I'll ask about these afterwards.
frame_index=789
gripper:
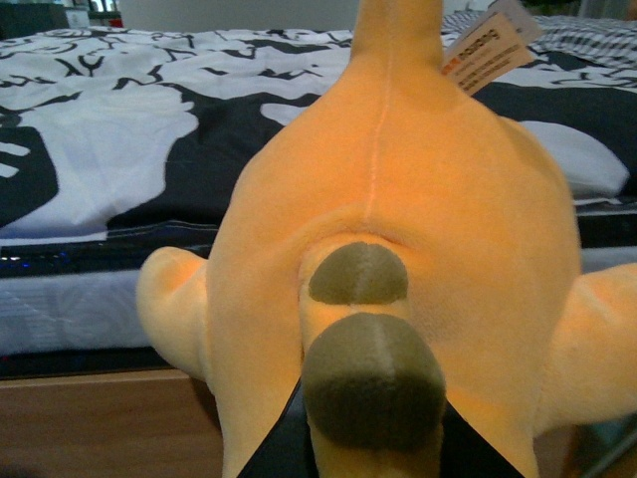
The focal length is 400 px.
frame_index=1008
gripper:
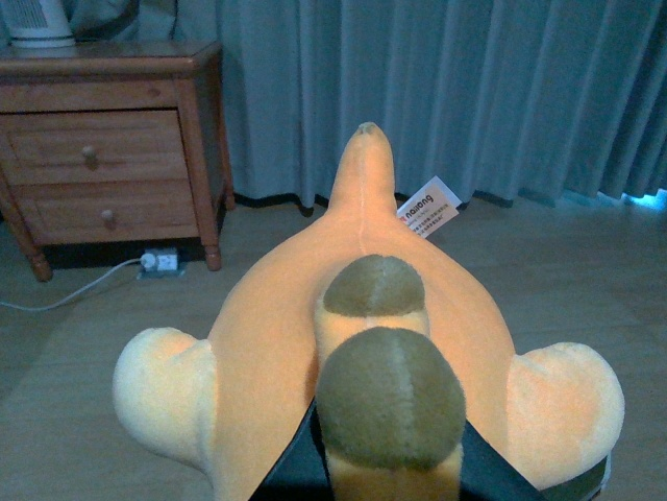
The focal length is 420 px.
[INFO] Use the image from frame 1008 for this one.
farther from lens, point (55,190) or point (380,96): point (380,96)
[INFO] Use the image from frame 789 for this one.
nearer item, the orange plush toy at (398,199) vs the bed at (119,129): the orange plush toy
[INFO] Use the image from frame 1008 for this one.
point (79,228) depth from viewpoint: 939 mm
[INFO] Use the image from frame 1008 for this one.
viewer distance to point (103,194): 908 mm
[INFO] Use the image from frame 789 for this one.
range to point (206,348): 120 mm
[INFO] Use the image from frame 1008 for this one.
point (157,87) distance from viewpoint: 819 mm
